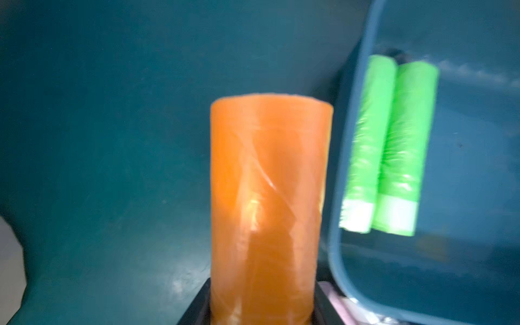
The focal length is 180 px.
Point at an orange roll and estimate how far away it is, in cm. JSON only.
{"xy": [269, 130], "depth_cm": 5.5}
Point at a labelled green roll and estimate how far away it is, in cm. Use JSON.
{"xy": [360, 194], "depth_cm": 15.9}
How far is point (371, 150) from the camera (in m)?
0.16
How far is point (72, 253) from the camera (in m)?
0.20
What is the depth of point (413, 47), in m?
0.18
